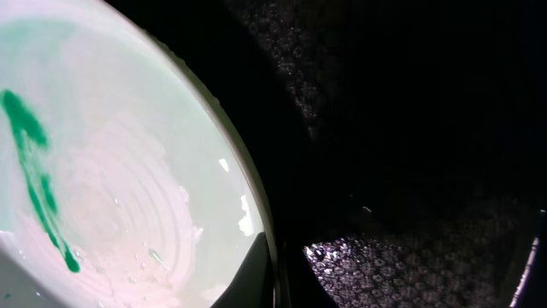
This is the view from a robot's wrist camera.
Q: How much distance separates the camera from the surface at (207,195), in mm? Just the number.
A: 94
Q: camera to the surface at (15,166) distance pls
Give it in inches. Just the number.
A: 4.8
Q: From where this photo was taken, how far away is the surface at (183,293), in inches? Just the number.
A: 4.5
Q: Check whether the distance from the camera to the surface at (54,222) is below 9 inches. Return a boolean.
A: True
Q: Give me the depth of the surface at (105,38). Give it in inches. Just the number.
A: 3.4
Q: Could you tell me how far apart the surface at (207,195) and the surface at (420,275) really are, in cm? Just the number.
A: 7.4
